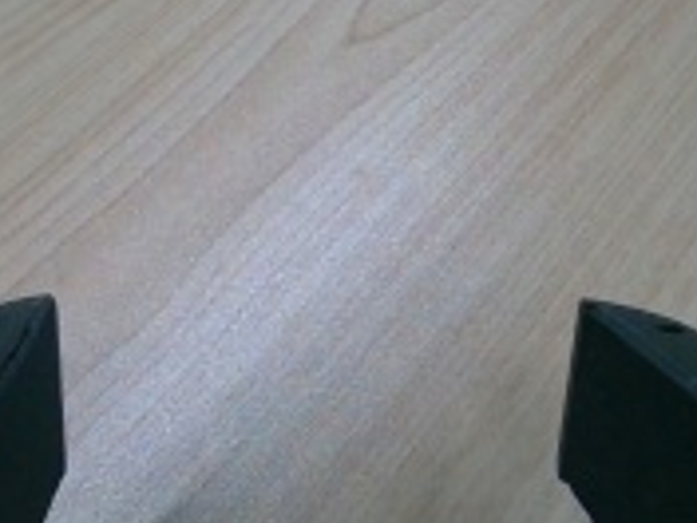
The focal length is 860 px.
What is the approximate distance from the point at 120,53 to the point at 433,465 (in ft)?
0.336

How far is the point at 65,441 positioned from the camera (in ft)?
0.366

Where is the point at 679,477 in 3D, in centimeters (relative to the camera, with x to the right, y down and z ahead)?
(3.0, 2.0, 8.2)

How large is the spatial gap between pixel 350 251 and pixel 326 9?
0.198 feet

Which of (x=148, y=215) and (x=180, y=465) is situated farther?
(x=148, y=215)

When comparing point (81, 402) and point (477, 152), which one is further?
point (477, 152)

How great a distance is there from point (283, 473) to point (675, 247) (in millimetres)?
74

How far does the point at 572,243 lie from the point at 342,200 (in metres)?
0.038

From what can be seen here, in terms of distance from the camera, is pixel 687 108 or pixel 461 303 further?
pixel 687 108

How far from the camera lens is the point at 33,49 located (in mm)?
170

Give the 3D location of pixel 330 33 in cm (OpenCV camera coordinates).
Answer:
(-0.4, -4.5, 17.4)

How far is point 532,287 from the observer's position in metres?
0.142

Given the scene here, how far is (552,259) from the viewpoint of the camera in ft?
0.475

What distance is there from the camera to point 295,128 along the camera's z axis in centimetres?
16.0

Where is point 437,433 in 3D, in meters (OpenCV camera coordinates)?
(0.012, 0.025, 0.126)

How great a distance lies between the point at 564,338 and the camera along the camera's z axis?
137 millimetres

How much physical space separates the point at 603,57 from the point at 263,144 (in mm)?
67

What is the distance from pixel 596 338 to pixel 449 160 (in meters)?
0.067

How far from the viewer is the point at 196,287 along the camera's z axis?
0.139 meters

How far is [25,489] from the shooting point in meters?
0.081

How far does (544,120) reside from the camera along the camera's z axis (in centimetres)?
16.2
